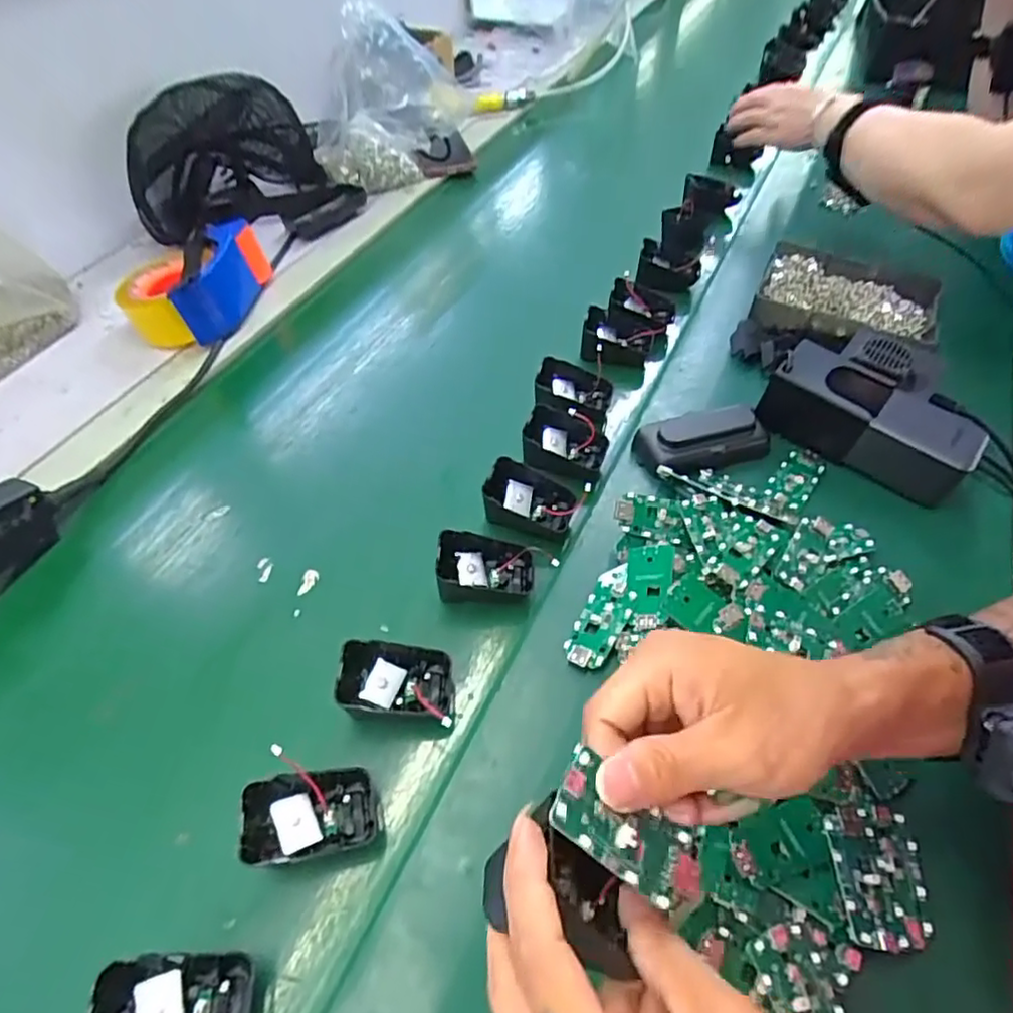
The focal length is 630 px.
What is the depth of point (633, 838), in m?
0.230
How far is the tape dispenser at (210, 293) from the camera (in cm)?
65.6
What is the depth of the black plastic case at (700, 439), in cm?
51.7
